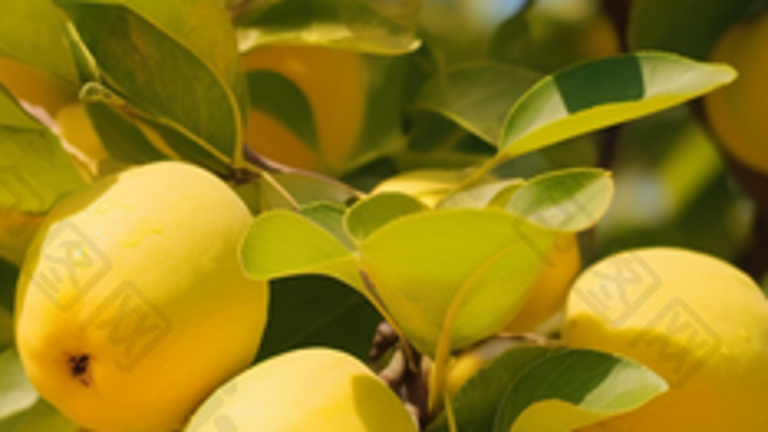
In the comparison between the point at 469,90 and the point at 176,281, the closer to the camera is the point at 176,281.
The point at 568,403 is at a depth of 618 mm.
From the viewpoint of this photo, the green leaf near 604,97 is 628 mm away.
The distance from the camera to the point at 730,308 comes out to 654 mm.
